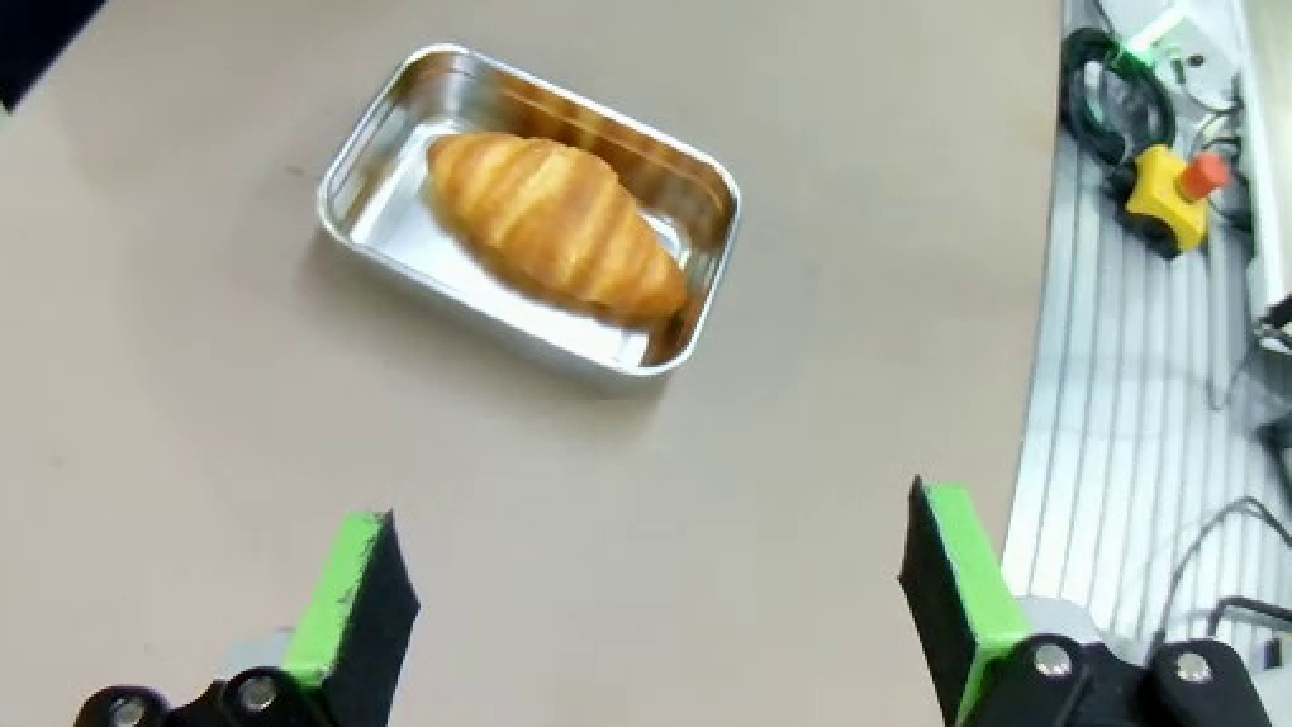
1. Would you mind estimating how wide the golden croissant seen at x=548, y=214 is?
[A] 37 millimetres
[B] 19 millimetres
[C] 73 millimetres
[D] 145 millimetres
[C] 73 millimetres
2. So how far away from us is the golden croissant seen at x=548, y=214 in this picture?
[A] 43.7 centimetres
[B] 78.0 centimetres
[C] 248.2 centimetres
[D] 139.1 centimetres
[A] 43.7 centimetres
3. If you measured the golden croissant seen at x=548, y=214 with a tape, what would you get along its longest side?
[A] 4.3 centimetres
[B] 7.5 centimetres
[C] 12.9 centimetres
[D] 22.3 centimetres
[C] 12.9 centimetres
